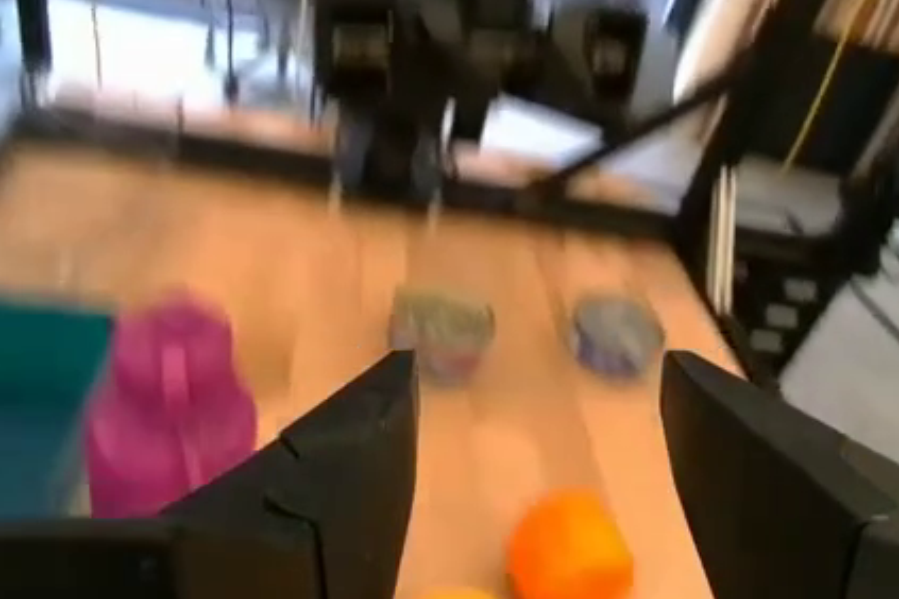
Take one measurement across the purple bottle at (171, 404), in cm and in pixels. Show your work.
True span ~ 6.8 cm
Edges: (88, 413), (248, 397)
Span in pixels = sqrt((248 - 88)**2 + (413 - 397)**2) = 161 px
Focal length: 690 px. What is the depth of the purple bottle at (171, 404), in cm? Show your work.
Depth = focal length * true span / span in pixels = 690 * 6.8 / 161 = 29.1 cm
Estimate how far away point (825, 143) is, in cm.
330.6
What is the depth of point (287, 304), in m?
0.588
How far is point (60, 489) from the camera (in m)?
0.402
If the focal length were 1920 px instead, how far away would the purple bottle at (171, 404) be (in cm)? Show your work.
Depth = focal length * true span / span in pixels = 1920 * 6.8 / 161 = 81.1 cm
